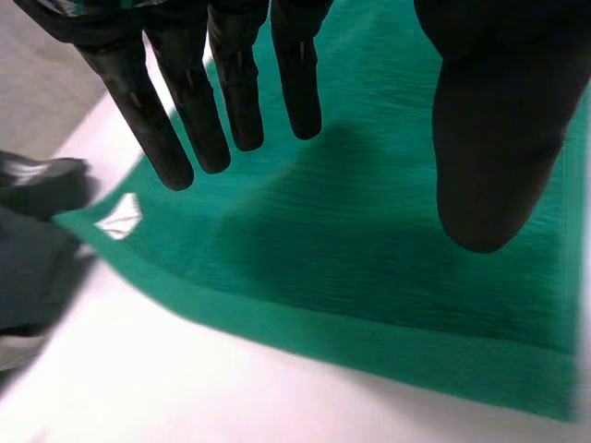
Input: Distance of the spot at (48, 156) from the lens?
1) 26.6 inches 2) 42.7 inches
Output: 1) 26.6 inches
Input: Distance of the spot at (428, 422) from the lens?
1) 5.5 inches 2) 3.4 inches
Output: 1) 5.5 inches
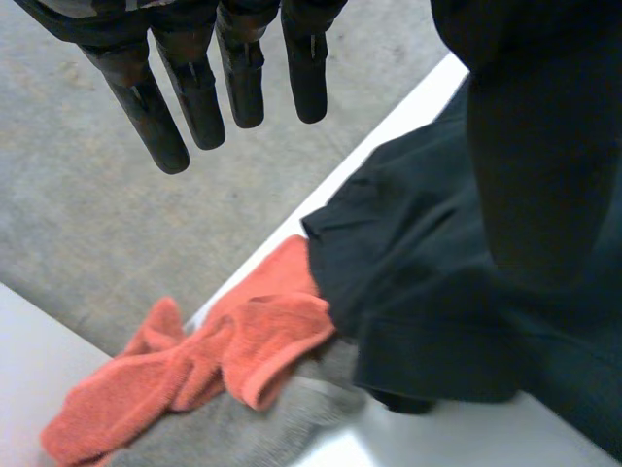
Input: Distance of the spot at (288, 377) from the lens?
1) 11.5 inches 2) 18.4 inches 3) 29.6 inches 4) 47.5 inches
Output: 1) 11.5 inches
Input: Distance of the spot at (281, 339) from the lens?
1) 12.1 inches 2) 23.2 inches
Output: 1) 12.1 inches
